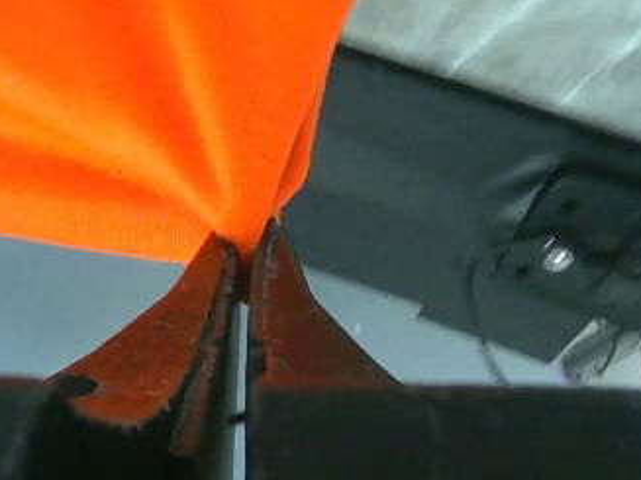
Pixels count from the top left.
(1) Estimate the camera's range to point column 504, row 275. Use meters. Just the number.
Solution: 0.335
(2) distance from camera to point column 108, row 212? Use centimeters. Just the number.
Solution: 15.8
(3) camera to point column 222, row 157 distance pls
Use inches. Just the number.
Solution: 5.8
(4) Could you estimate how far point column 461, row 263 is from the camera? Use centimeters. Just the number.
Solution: 34.0
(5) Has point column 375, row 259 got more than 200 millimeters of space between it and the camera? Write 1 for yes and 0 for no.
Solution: 1
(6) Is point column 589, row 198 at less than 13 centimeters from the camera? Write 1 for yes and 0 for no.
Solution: 0
